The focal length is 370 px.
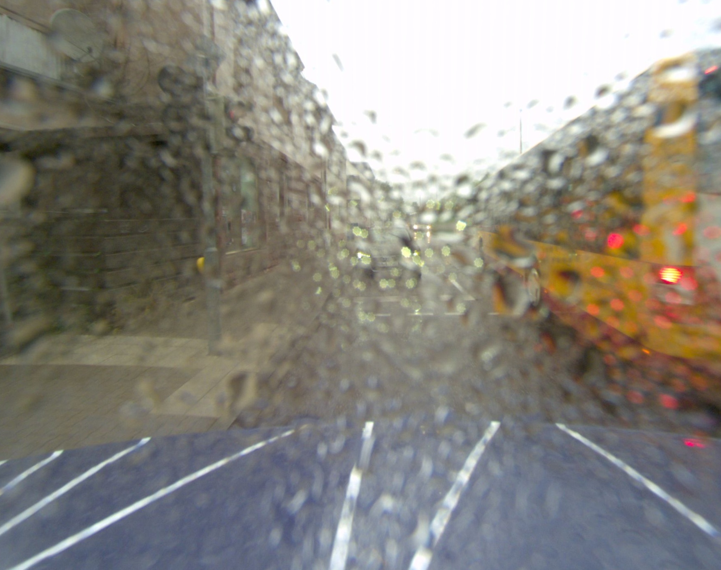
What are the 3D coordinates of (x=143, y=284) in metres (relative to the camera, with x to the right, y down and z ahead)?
(-3.40, -0.04, 6.00)

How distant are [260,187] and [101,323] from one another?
19.0 feet

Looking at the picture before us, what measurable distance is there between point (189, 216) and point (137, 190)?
1475 millimetres

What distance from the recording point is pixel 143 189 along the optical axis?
7368 millimetres

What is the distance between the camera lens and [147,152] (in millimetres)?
6871

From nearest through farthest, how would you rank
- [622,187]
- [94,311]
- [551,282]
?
[622,187] → [551,282] → [94,311]

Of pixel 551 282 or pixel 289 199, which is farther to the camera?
pixel 289 199

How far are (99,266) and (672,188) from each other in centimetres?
636

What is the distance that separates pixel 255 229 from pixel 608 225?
8719mm

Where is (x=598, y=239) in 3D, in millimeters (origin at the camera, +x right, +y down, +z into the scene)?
(2269, -441, 3470)

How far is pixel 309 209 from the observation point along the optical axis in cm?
1635

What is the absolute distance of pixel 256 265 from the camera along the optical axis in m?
9.61

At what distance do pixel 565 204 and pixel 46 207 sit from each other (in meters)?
7.83

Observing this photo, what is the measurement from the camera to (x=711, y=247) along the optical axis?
2152mm

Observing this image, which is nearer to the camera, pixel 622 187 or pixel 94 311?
pixel 622 187

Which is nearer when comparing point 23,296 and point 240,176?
point 23,296

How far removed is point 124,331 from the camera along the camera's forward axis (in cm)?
555

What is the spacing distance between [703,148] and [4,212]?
819cm

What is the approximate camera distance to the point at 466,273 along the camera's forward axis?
8979 millimetres

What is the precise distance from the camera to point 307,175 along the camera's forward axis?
15169mm

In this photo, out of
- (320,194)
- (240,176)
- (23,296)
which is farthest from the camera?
(320,194)

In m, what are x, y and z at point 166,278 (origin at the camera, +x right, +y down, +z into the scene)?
(-3.25, -0.16, 6.36)

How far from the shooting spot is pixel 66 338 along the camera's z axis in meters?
5.38
